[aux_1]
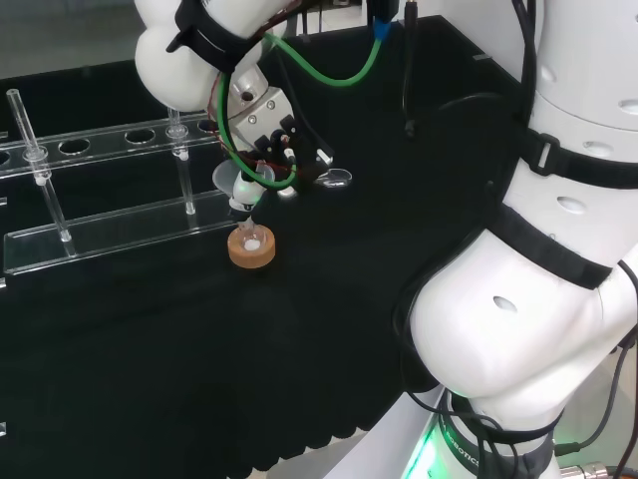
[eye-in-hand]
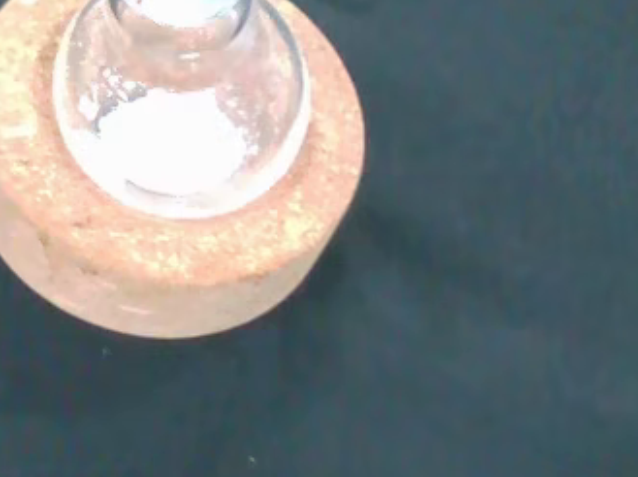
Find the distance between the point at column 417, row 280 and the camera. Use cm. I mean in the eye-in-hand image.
Approx. 27.4 cm
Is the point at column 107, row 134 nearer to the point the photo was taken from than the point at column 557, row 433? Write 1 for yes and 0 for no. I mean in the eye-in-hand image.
1
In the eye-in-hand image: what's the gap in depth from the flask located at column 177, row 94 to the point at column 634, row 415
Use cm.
Approx. 4.9 cm
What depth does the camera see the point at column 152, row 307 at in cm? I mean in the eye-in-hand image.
Approx. 23.8 cm
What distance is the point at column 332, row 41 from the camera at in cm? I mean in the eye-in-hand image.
Approx. 29.8 cm
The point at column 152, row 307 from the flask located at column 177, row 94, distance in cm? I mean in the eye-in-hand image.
Approx. 4.3 cm
